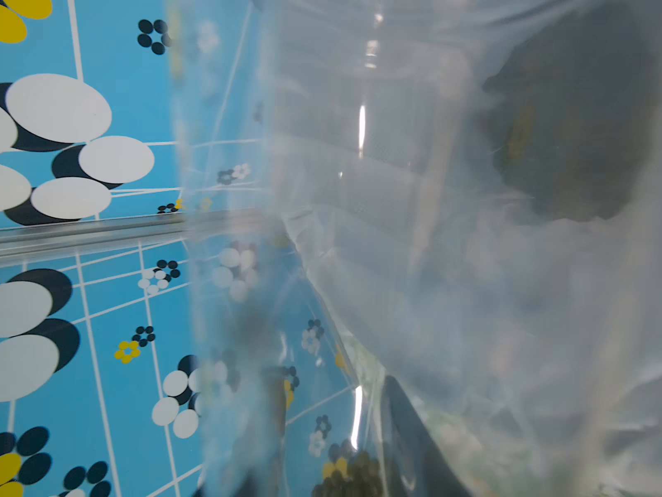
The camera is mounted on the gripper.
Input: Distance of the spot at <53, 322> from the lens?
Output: Around 40.2 cm
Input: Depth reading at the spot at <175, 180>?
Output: Around 51.8 cm
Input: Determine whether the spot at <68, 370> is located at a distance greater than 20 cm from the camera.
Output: Yep
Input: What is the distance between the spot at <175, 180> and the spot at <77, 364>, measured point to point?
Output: Around 30.7 cm
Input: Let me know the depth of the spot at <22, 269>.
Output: Around 40.7 cm
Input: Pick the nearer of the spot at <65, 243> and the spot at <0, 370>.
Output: The spot at <0, 370>
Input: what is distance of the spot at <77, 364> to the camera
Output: Around 39.7 cm
